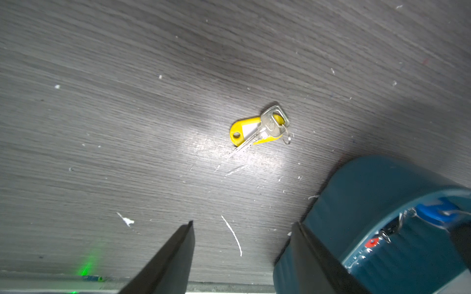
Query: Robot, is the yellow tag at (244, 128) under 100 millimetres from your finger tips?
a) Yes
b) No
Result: a
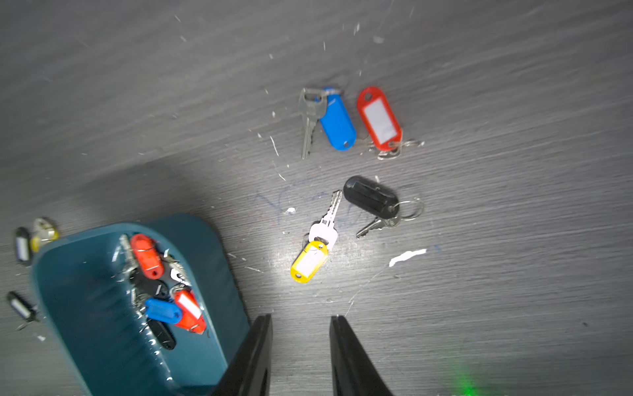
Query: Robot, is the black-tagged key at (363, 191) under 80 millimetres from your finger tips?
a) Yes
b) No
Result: b
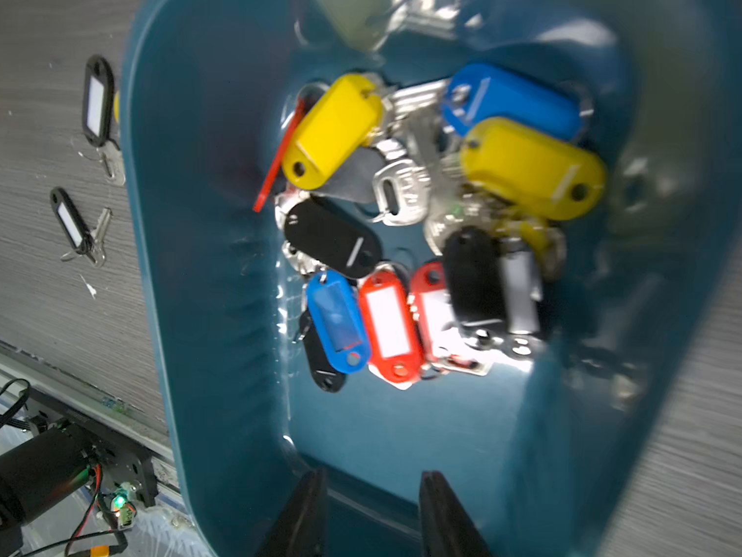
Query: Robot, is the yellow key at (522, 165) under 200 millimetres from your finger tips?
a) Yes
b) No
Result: a
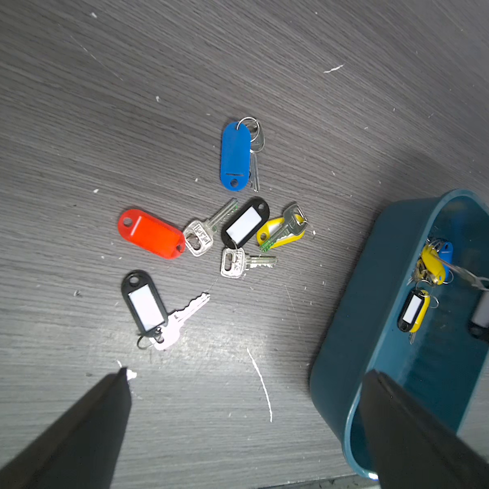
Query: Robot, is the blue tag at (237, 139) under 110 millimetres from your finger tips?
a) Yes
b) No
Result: b
